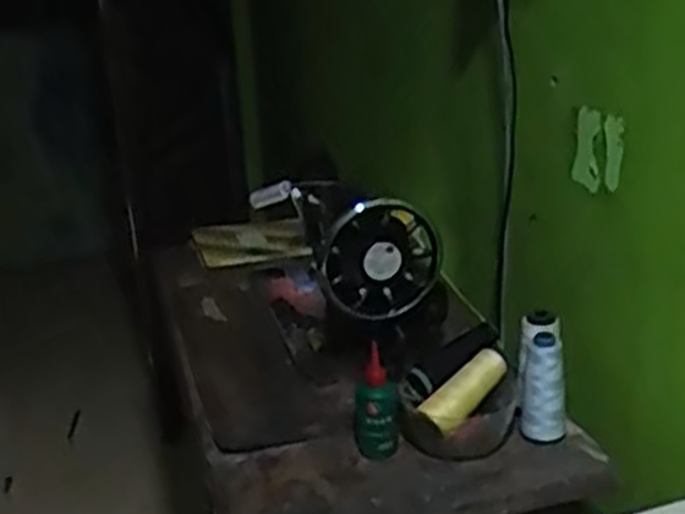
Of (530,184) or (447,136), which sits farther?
(447,136)

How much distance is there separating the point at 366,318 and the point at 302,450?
0.502 ft

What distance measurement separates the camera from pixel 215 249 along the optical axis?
140.1 centimetres

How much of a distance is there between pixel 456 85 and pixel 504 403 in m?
0.462

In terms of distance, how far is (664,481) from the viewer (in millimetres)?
859

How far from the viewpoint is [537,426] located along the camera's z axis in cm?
91.7

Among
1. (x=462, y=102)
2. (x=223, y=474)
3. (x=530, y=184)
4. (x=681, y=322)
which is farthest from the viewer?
(x=462, y=102)

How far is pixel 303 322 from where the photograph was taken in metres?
1.131

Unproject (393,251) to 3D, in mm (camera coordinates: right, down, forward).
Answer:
(52, -6, 950)

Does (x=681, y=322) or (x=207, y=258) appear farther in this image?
(x=207, y=258)

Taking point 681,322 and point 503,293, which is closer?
point 681,322

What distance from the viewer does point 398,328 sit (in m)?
1.000

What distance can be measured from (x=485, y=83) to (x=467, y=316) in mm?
310

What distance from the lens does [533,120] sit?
3.273 ft

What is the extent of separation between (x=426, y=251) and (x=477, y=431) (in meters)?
0.208

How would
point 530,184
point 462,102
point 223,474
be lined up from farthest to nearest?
point 462,102, point 530,184, point 223,474

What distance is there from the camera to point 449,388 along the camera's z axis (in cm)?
92.0

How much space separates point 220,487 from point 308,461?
89mm

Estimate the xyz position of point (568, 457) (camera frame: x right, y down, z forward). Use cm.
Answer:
(22.5, 19.9, 91.0)

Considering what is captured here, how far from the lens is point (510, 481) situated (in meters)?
0.873

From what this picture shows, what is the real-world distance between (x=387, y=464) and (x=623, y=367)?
25.6 cm

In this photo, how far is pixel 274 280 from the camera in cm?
129.7

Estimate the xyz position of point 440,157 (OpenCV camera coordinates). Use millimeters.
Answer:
(137, -139, 1277)
